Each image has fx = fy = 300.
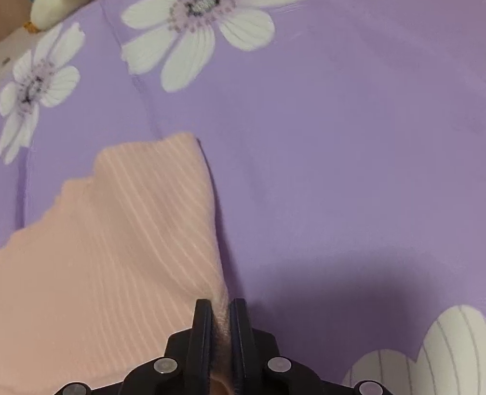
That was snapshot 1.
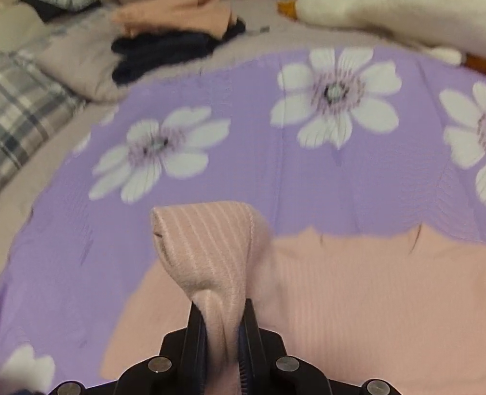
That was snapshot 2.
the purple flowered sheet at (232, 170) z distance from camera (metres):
0.418
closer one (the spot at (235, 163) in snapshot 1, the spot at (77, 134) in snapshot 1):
spot at (235, 163) in snapshot 1
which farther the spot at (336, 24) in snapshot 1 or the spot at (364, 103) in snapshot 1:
spot at (336, 24) in snapshot 1
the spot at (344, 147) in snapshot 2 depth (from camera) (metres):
0.403
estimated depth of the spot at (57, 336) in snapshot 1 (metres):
0.146
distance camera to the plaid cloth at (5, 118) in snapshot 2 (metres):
0.549
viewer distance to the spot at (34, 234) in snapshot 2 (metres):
0.402
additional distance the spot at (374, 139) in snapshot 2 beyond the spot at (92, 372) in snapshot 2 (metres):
0.169
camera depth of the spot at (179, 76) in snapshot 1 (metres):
0.262
